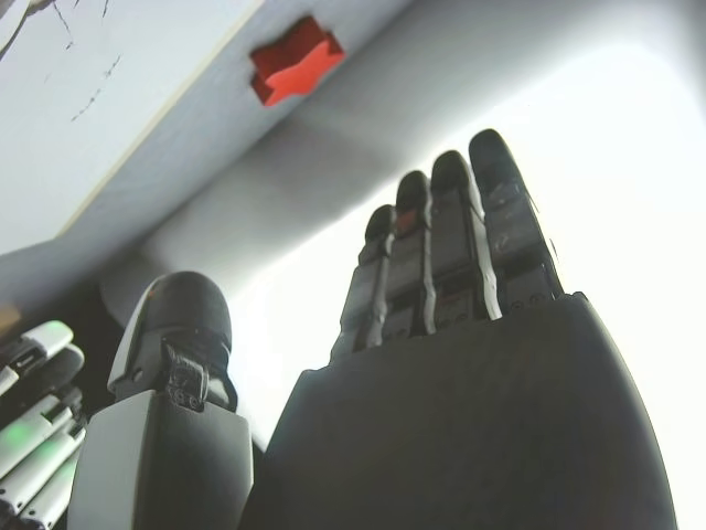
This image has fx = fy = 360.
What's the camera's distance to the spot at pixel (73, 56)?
11.4 cm.
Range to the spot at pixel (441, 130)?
30.9 cm.
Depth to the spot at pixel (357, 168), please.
34.0 cm.
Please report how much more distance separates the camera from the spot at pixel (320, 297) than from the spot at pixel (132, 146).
20.1 cm.
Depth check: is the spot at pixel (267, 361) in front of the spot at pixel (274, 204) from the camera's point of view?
Nope.
